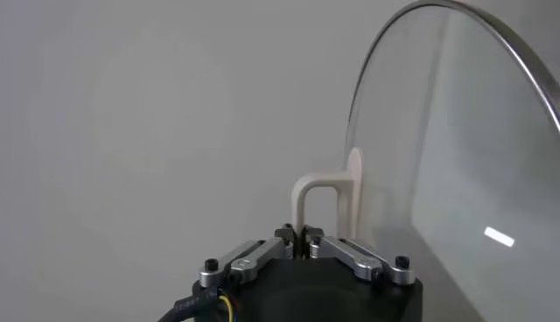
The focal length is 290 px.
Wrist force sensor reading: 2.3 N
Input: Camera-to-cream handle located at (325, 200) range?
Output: 548 millimeters
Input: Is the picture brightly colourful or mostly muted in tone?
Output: The picture is mostly muted, with soft grey tones.
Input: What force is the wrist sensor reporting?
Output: The wrist sensor is reporting a force of 2.3 N.
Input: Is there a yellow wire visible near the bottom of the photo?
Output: Yes, a yellow wire can be seen near the bottom.
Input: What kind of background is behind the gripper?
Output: A plain, pale grey surface
